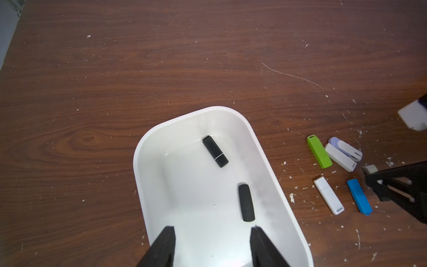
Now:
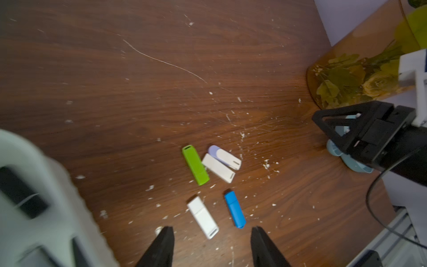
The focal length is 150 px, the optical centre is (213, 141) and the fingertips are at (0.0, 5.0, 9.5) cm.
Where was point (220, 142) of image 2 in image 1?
[338, 136]
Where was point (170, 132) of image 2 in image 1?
[296, 124]
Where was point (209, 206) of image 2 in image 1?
[332, 187]
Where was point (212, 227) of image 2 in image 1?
[337, 205]
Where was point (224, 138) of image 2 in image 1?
[342, 133]
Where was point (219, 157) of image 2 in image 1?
[341, 147]
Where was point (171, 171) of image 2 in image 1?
[298, 154]
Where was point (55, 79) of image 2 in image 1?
[226, 89]
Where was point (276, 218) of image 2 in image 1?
[407, 218]
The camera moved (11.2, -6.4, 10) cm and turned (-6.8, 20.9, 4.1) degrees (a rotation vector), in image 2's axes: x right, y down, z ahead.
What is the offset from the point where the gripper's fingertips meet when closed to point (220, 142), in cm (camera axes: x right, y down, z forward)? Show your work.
Match in image 1: (338, 136)
Lens distortion: small
Corrected for the turn = (338, 136) rotated by (6.8, -20.9, -4.1) degrees = (264, 115)
Disparity in x = 264 - 220 = 44 px
Pixels from centre = 264 - 213 = 51 px
Depth = (focal length * move right - pixels from centre * move ahead) / disparity = (150 * 11.2 - 51 * 10) / 44 = (1680 - 510) / 44 = 1170 / 44 = 26.6 cm
Right of the camera = (x - centre x) * depth / focal length = (220 - 213) * 26.6 / 150 = 1.2 cm
Down from the camera = (y - centre y) * depth / focal length = (142 - 141) * 26.6 / 150 = 0.2 cm
From the fingertips = (right, down, depth) - fingertips = (1.2, 0.2, 26.6) - (0.0, 5.0, 9.5) = (1.2, -4.8, 17.1) cm
Between the fingers? no
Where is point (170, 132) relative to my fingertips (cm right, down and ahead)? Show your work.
Match in image 1: (296, 124)
Lens distortion: small
Corrected for the turn = (296, 124) rotated by (6.8, -20.9, -4.1) degrees = (233, 105)
Disparity in x = 233 - 170 = 63 px
Pixels from centre = 233 - 213 = 20 px
Depth = (focal length * move right - pixels from centre * move ahead) / disparity = (150 * 11.2 - 20 * 10) / 63 = (1680 - 200) / 63 = 1480 / 63 = 23.5 cm
Right of the camera = (x - centre x) * depth / focal length = (170 - 213) * 23.5 / 150 = -6.7 cm
Down from the camera = (y - centre y) * depth / focal length = (132 - 141) * 23.5 / 150 = -1.4 cm
From the fingertips = (right, down, depth) - fingertips = (-6.7, -1.4, 23.5) - (0.0, 5.0, 9.5) = (-6.7, -6.4, 14.0) cm
Between the fingers? no
